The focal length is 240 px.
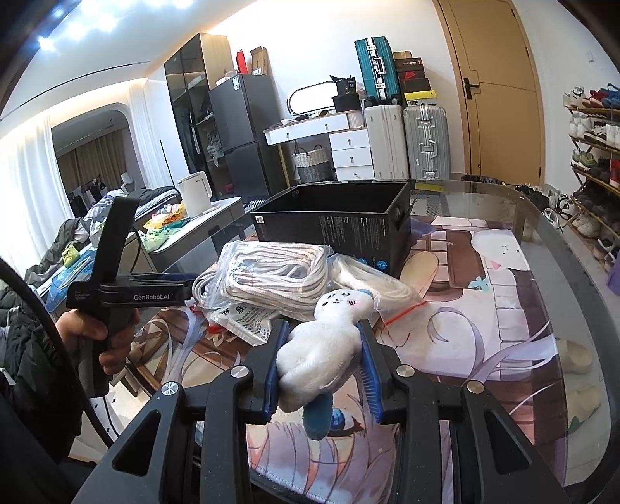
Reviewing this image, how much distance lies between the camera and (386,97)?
4.839 ft

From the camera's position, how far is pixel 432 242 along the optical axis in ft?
0.957

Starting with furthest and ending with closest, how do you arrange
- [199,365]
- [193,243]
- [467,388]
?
[193,243]
[199,365]
[467,388]

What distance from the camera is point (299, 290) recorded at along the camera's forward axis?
0.608 ft

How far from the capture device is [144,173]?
8.782ft

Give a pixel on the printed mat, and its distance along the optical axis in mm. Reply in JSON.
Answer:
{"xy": [484, 310], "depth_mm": 177}

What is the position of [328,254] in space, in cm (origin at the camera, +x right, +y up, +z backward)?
(0.6, 1.3, -21.2)

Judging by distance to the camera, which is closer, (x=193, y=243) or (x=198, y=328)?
(x=198, y=328)

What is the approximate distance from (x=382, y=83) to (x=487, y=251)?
186.3cm

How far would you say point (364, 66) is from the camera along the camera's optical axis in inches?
53.36

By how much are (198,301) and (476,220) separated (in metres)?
0.404

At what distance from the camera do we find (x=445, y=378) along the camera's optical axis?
0.138 metres

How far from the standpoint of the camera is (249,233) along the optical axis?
44.6 cm

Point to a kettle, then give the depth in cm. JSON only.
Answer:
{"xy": [195, 194], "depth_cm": 107.2}

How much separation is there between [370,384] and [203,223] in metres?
1.103

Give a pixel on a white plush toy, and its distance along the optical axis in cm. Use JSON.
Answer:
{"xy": [322, 349], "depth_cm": 9.3}

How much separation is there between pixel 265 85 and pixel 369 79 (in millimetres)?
1221

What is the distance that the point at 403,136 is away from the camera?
1.596 meters

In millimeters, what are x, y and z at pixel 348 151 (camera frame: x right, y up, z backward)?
(232, 1004, -1851)
